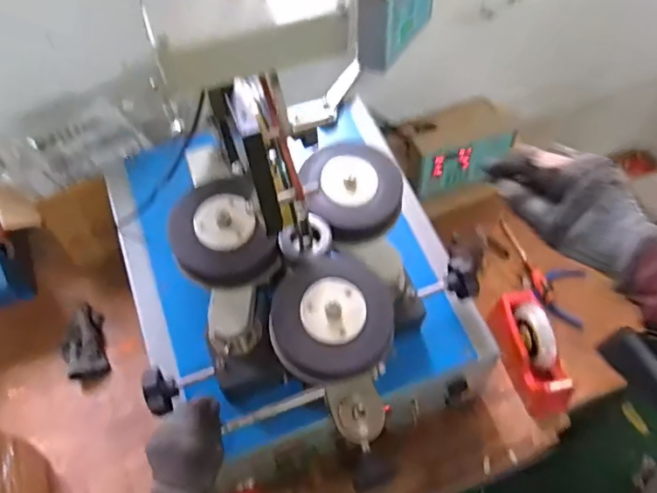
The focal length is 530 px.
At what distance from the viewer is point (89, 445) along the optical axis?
2.890 feet

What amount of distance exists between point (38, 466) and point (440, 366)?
65.2 cm

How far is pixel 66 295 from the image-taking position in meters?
1.104

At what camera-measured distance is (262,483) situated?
2.754ft

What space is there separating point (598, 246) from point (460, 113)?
1.010m

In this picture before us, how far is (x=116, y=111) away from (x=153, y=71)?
10.5 cm

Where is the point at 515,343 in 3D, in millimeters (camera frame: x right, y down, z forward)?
(327, 168, 914)

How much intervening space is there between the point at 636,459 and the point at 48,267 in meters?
1.531

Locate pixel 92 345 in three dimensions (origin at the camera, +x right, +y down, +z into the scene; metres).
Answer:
(-0.443, 0.186, 0.993)

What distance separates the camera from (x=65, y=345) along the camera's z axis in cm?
98.0

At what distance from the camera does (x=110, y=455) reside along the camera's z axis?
88.0 centimetres

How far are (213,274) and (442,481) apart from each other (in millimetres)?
526

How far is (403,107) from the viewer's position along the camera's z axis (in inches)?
49.68

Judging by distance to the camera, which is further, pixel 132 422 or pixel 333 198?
pixel 132 422

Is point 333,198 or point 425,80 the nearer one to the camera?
point 333,198

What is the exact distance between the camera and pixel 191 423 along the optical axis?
22.16 inches

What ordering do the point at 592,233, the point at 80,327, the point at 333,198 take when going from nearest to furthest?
the point at 592,233 < the point at 333,198 < the point at 80,327

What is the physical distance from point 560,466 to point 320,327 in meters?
1.241

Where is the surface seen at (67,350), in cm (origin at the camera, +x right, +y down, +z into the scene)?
(-48.1, 19.1, 97.8)

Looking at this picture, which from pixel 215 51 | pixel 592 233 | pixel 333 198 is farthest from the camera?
pixel 333 198

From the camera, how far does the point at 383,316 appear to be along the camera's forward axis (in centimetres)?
57.5

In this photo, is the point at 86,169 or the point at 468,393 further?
the point at 86,169

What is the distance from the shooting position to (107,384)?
973 mm
